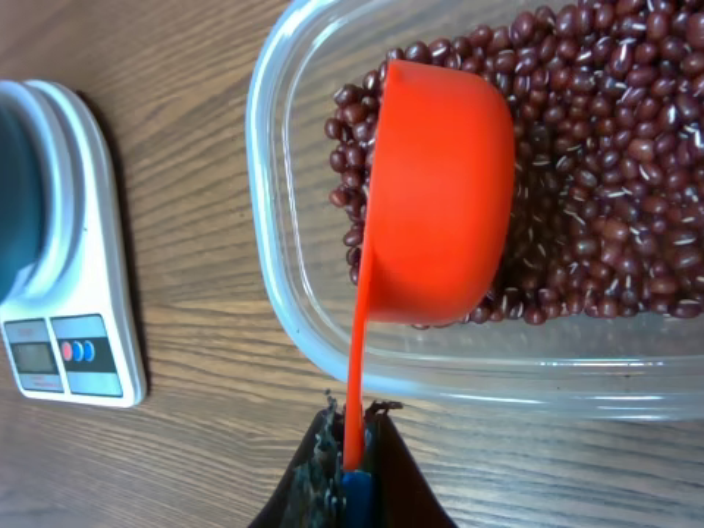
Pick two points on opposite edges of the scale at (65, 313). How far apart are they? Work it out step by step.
Physical size ≈ 21.3 cm
Edge pixels: (30, 81), (80, 403)
Size in the image = sqrt((80 - 30)^2 + (403 - 81)^2) = 326 px
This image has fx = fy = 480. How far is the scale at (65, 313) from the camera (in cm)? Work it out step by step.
Depth = focal length * physical size / size in the image = 480 * 21.3 / 326 = 31.4 cm
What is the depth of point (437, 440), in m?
0.20
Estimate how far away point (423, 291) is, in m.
0.10
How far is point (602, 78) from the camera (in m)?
0.13
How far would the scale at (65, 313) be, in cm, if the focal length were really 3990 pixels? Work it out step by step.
Depth = focal length * physical size / size in the image = 3990 * 21.3 / 326 = 260.7 cm
